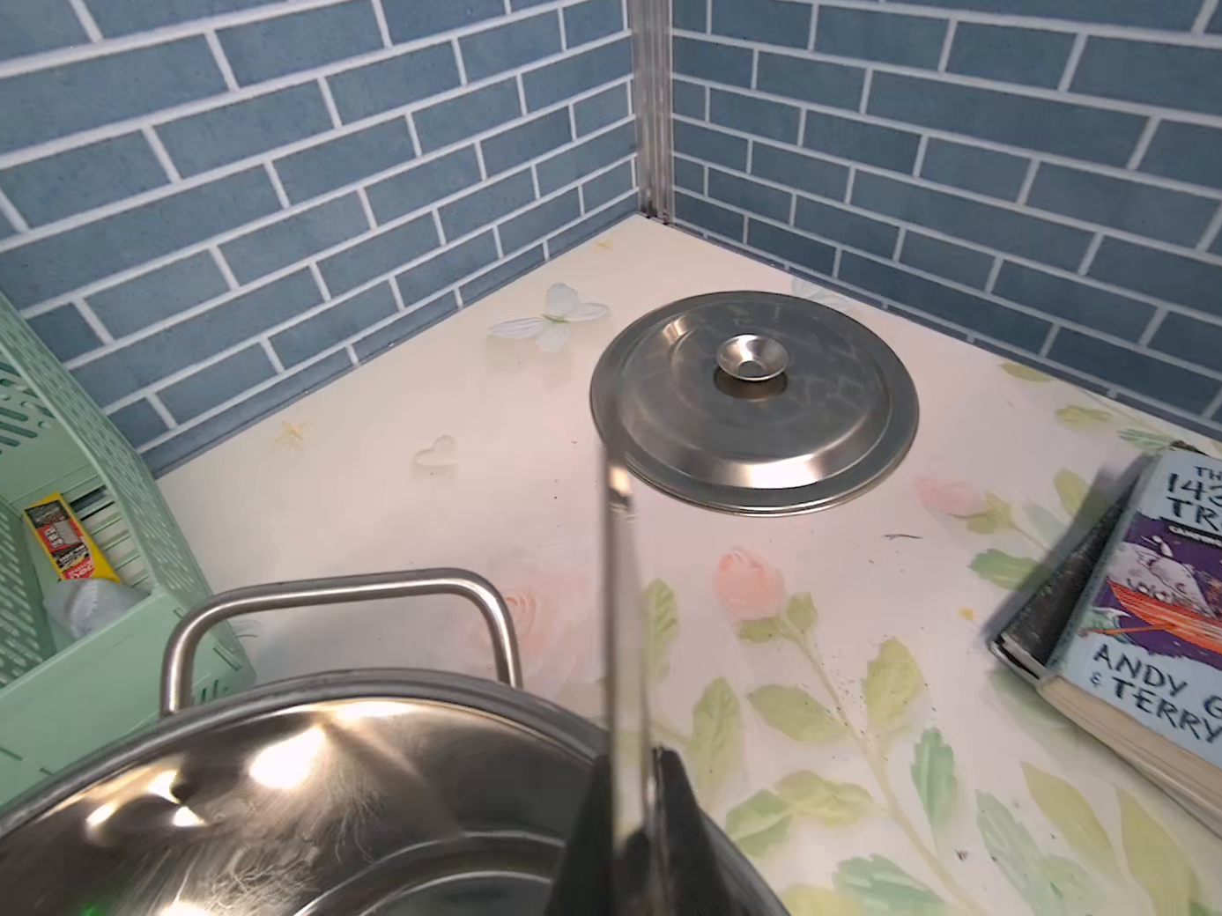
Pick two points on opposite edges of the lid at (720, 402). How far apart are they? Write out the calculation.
Real span ≈ 25.5 cm
Edge pixels: (591, 402), (916, 402)
Apparent span = 916 - 591 = 325 px
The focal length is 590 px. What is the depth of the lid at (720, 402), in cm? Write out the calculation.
Distance = focal length * real span / apparent span = 590 * 25.5 / 325 = 46.3 cm
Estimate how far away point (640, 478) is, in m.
0.430
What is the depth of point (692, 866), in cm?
6.8
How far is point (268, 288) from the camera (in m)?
0.488
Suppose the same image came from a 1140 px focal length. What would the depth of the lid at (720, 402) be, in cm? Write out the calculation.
Distance = focal length * real span / apparent span = 1140 * 25.5 / 325 = 89.4 cm
